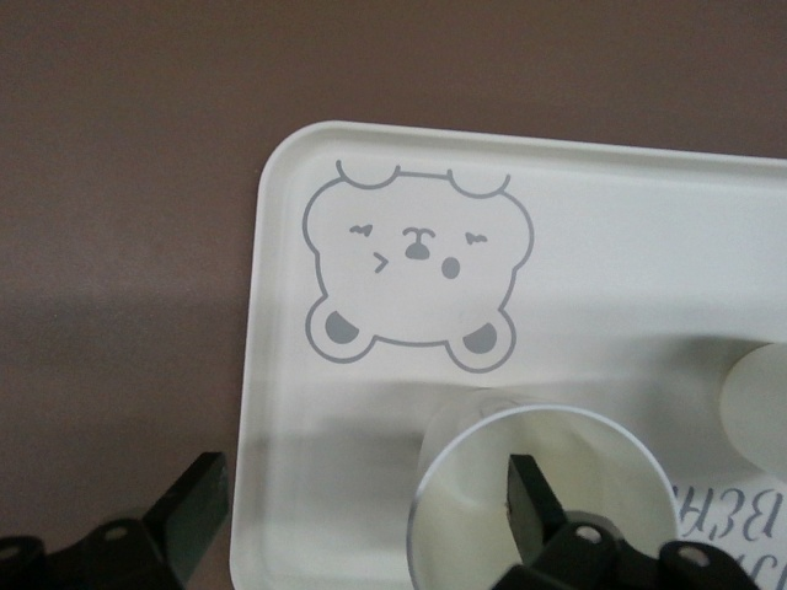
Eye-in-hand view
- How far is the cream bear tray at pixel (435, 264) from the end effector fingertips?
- approximately 9.7 cm
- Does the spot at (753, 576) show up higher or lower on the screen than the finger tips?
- lower
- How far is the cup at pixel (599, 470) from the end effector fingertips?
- approximately 9.0 cm
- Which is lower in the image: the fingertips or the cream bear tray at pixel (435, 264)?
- the fingertips
